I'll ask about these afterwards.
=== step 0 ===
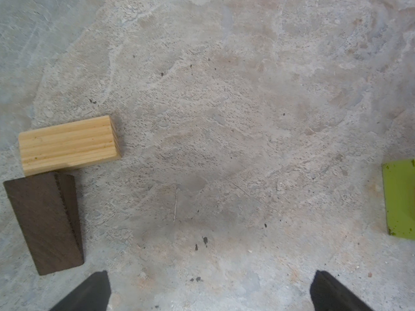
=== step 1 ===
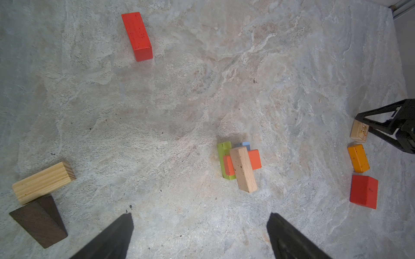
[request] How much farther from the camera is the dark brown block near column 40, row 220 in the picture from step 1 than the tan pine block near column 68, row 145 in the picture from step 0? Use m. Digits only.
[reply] 0.038
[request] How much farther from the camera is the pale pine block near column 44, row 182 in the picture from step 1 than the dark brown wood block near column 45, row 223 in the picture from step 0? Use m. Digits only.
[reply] 0.055
